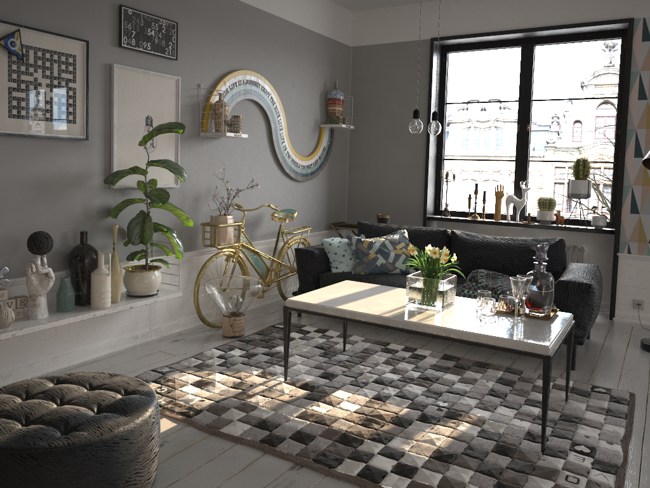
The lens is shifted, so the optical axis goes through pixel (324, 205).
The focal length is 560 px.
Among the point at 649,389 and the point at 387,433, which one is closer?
the point at 387,433

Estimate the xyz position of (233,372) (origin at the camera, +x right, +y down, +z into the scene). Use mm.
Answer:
(-551, 1006, 3398)

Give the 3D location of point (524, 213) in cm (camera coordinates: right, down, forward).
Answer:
(197, 8, 555)

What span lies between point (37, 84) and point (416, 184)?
381 cm

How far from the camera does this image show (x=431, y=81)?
5.76 metres

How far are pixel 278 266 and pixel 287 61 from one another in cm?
191

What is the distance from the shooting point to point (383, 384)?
3.27 meters

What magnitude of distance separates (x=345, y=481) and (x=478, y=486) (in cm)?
53

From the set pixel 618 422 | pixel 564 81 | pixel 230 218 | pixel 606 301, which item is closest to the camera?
pixel 618 422

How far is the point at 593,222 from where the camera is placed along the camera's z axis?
16.5 feet

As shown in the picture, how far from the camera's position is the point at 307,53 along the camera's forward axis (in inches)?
218

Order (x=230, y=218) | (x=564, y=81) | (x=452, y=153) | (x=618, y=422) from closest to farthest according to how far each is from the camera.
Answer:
(x=618, y=422)
(x=230, y=218)
(x=564, y=81)
(x=452, y=153)

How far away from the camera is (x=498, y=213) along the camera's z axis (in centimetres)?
556

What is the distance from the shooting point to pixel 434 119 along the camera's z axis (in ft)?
10.3

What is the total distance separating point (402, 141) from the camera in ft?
19.7

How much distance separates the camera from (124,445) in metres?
1.97

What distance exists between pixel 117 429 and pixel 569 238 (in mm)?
4669

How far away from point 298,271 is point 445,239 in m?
1.26

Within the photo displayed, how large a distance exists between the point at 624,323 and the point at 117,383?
429 cm

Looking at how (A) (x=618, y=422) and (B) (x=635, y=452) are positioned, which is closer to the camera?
(B) (x=635, y=452)

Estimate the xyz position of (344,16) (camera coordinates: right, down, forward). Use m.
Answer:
(0.22, -2.05, 6.11)

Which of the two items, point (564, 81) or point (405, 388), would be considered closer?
point (405, 388)

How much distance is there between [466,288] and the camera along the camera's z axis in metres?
4.05
